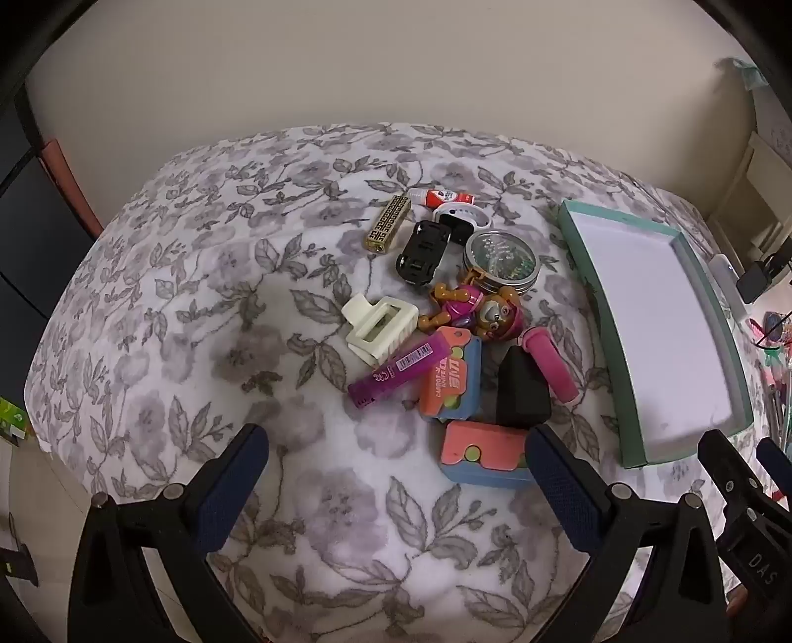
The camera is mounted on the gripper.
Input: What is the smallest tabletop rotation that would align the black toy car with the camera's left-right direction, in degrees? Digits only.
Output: 67
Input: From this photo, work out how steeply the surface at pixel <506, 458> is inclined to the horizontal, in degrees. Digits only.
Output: 4
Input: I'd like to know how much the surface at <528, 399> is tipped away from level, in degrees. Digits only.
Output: 5
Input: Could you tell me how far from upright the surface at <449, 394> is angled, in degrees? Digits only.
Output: 81
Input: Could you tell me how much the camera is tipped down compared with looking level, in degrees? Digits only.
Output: 59
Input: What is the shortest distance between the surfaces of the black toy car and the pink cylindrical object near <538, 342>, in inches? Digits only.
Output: 3.5
